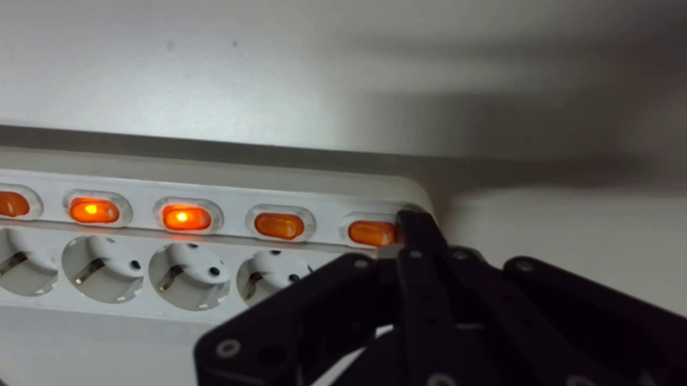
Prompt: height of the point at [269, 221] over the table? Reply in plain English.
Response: Its height is 1.4 in.

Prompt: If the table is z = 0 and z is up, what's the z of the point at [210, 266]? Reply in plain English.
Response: Its height is 0.8 in.

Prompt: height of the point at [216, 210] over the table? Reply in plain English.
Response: It's 1.4 in up.

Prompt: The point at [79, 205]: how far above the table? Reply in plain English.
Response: Its height is 1.4 in.

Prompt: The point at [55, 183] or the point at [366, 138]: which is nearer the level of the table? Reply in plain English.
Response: The point at [366, 138] is lower.

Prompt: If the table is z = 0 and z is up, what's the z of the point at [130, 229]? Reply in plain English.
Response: Its height is 1.3 in.

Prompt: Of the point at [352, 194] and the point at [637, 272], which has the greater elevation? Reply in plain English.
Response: It's the point at [352, 194].

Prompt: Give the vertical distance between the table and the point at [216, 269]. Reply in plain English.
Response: It's 0.7 in up.

